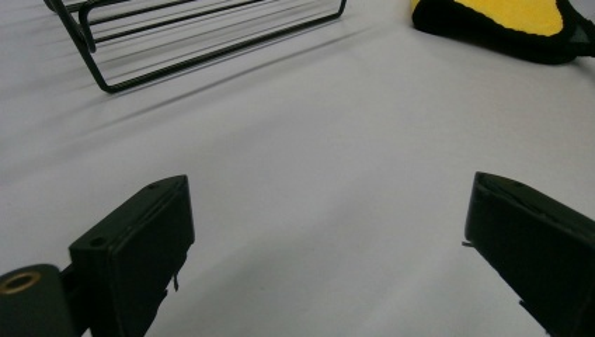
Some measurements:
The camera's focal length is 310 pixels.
Which is further off, the surface at [399, 149] or the surface at [100, 243]?
[1] the surface at [399, 149]
[2] the surface at [100, 243]
-> 1
Which is further off, the surface at [246, 104] or the surface at [322, 226]?
[1] the surface at [322, 226]
[2] the surface at [246, 104]
-> 2
Which is further off, the surface at [91, 179] or the surface at [535, 25]?
[1] the surface at [535, 25]
[2] the surface at [91, 179]
-> 1
What's the 3D distance the surface at [246, 104] to the surface at [111, 101]?
[1] 80 mm
[2] 28 mm
[3] 47 mm
-> 1
Less than 100 mm between the lens and the surface at [111, 101]?
[1] Yes
[2] No
-> 2
